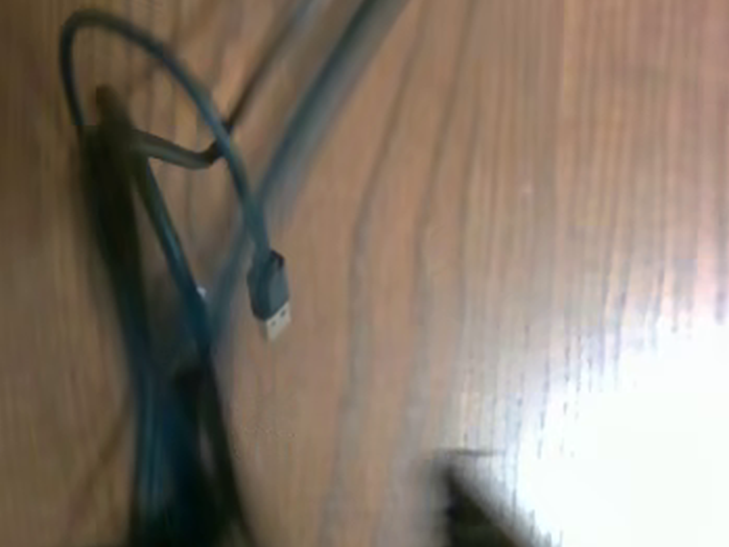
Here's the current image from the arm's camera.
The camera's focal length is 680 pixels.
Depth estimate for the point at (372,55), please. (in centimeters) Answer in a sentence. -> Judging by eye, the point at (372,55) is 28 centimetres from the camera.
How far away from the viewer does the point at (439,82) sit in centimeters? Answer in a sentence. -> From the lens, the point at (439,82) is about 28 centimetres away.
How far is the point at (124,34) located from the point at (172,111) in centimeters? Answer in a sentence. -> The distance separating the point at (124,34) and the point at (172,111) is roughly 4 centimetres.
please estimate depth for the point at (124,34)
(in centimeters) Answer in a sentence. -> The distance from the camera to the point at (124,34) comes out to 28 centimetres.
